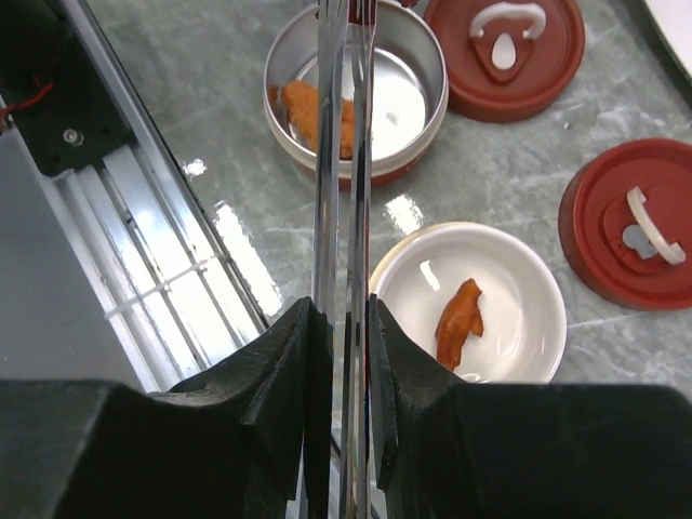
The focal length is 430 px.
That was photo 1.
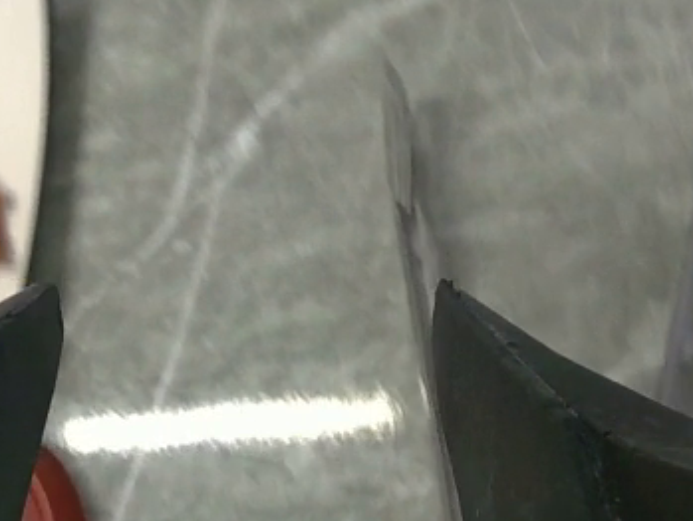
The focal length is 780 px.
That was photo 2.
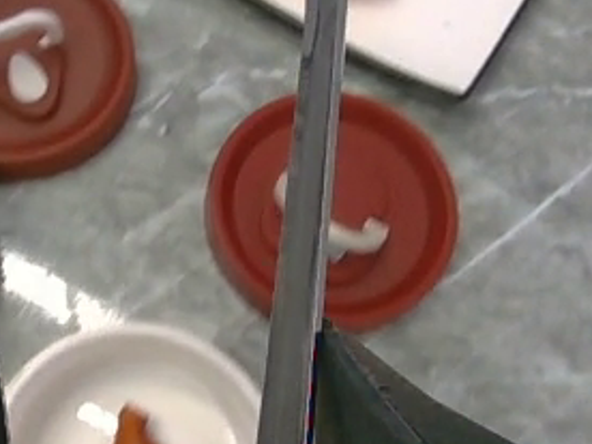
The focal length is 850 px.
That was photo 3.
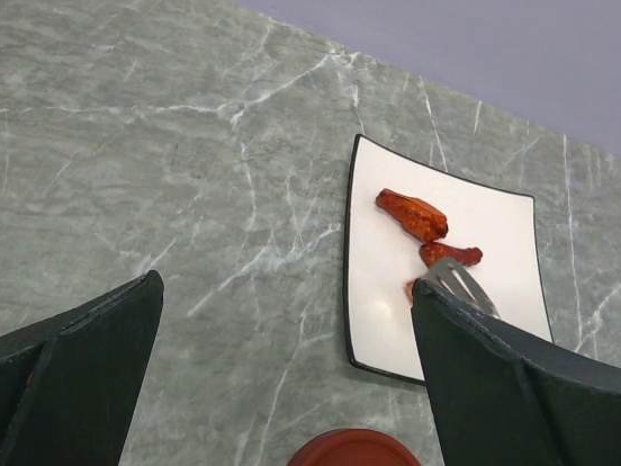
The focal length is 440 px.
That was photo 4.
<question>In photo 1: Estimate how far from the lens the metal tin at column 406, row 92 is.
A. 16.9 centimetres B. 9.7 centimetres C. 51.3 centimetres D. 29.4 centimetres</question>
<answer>D</answer>
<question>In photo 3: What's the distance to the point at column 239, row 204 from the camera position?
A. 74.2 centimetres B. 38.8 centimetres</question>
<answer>B</answer>
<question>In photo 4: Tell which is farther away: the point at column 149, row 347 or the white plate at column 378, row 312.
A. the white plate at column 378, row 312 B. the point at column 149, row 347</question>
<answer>A</answer>
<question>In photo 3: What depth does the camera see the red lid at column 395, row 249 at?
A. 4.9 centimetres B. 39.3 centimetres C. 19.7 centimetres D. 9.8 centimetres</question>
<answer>B</answer>
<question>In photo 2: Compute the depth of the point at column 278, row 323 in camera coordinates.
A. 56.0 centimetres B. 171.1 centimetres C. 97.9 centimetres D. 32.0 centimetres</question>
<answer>D</answer>
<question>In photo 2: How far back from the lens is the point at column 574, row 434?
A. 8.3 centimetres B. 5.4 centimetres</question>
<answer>A</answer>
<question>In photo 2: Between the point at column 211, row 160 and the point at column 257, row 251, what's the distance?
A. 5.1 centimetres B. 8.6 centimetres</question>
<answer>A</answer>
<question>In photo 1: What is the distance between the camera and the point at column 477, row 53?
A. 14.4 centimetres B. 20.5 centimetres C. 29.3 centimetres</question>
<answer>C</answer>
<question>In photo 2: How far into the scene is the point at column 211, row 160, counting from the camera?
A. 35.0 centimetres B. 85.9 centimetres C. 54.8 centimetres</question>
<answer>A</answer>
